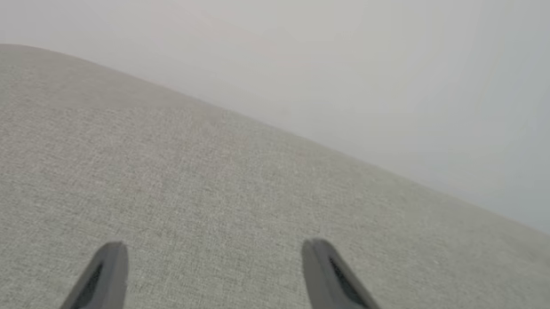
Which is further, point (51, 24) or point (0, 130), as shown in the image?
point (51, 24)

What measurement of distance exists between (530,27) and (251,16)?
0.329 metres

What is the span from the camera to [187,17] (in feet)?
1.834

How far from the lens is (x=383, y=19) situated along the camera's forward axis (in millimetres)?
559

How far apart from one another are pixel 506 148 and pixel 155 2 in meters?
0.503

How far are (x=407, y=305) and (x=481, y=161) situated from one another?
16.99 inches

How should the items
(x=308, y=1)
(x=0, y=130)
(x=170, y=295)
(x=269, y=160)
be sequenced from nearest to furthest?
1. (x=170, y=295)
2. (x=0, y=130)
3. (x=269, y=160)
4. (x=308, y=1)

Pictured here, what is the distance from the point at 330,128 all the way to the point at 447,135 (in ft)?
0.512

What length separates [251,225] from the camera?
28.5 cm

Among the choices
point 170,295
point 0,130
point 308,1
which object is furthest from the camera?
point 308,1

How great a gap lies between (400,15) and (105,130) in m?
0.389

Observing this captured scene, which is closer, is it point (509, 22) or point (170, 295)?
point (170, 295)

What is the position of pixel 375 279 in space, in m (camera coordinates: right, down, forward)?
(0.063, 0.079, 0.283)

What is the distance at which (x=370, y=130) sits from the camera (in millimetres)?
625

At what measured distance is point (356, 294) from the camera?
0.089 metres

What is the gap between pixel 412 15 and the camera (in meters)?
0.557

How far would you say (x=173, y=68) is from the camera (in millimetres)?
589

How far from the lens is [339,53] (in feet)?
1.901

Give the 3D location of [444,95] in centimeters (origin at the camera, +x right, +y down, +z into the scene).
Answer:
(21.6, -7.5, 60.3)

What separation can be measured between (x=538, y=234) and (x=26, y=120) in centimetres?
48.6

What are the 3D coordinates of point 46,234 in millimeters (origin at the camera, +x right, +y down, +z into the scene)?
(-121, 42, 219)

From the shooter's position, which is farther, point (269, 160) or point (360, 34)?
point (360, 34)

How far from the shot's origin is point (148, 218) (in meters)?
0.255
